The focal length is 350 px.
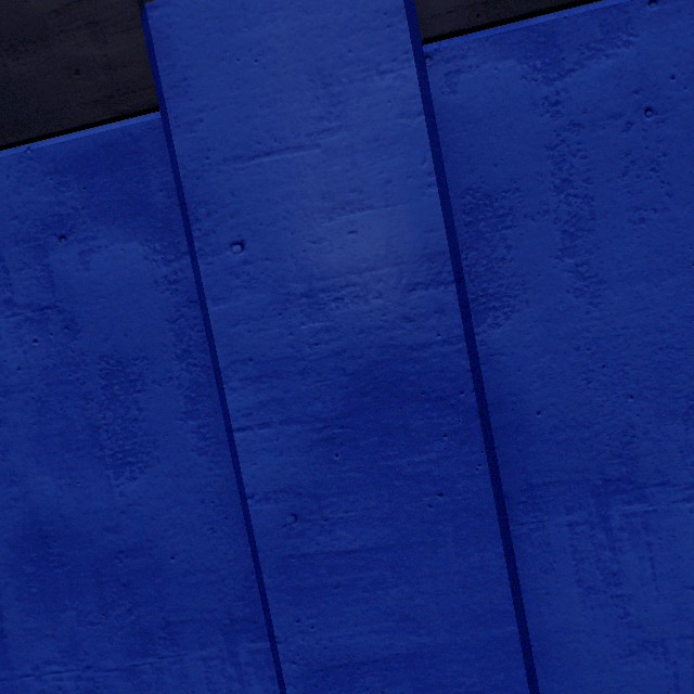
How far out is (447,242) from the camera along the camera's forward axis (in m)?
1.22

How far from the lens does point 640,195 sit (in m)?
1.64

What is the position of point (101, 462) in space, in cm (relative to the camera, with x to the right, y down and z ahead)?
(-133, 62, 188)

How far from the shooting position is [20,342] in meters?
1.88

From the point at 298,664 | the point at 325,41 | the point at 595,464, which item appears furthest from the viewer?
the point at 595,464

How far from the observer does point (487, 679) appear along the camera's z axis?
129 cm

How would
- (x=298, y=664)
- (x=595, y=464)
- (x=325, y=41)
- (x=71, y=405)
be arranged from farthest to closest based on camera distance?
1. (x=71, y=405)
2. (x=595, y=464)
3. (x=298, y=664)
4. (x=325, y=41)

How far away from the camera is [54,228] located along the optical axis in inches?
72.2

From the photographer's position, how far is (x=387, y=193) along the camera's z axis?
4.03ft

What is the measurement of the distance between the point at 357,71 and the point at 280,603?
197 cm

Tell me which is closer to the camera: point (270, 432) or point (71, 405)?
point (270, 432)

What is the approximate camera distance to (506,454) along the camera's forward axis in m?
1.74

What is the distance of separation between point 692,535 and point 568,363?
1.03 m

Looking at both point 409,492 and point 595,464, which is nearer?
point 409,492

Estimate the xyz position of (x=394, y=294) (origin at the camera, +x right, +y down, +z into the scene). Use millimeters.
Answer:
(169, -188, 1243)

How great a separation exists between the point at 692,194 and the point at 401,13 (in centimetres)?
156

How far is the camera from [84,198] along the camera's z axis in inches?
71.6

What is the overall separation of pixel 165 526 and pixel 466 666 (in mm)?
1554

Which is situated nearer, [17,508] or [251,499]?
[251,499]

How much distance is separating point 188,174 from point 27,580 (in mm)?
2376

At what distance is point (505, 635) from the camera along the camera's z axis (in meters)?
1.27

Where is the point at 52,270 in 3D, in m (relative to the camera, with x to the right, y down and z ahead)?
(-1.57, -0.41, 1.85)

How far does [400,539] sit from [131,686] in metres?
1.93
